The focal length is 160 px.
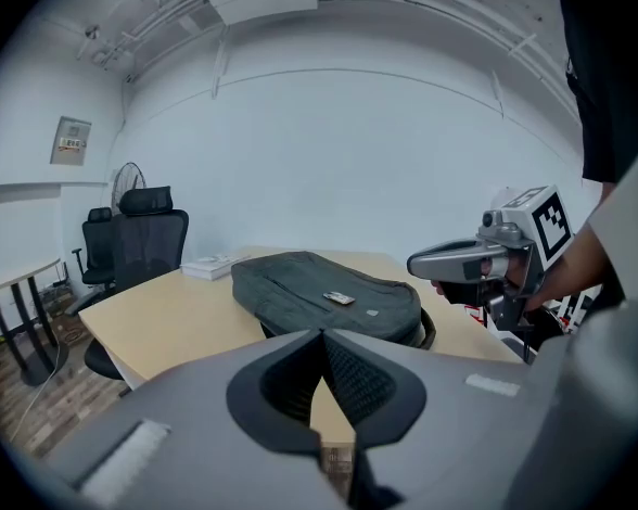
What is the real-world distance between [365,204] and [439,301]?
0.746m

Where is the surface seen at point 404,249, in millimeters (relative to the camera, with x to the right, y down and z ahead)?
(572, -39, 1028)

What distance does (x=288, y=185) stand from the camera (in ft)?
3.300

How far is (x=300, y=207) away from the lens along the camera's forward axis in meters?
1.032

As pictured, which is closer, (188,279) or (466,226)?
(188,279)

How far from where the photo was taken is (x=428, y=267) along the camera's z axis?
15.5 cm

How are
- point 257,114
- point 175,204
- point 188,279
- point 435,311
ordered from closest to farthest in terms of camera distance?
point 435,311 < point 188,279 < point 257,114 < point 175,204

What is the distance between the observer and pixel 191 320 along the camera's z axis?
0.279m

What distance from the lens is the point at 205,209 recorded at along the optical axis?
3.580 feet

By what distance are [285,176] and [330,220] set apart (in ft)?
1.360

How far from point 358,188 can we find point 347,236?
0.313 meters

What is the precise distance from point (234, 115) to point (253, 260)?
1257mm

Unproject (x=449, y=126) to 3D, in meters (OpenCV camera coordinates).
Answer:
(0.943, -0.924, 0.800)

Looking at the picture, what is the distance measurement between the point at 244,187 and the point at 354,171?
2.446 feet

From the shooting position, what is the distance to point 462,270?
0.129 meters

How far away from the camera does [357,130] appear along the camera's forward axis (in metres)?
0.889

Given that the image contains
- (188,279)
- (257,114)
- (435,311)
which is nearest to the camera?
(435,311)

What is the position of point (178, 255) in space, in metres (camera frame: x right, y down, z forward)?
(-0.779, 0.005, 0.743)

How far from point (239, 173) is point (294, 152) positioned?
41.7cm

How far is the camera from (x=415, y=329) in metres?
0.235

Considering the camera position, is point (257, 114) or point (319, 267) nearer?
point (319, 267)

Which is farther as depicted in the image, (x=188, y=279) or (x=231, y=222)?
(x=231, y=222)

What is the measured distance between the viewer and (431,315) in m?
0.335
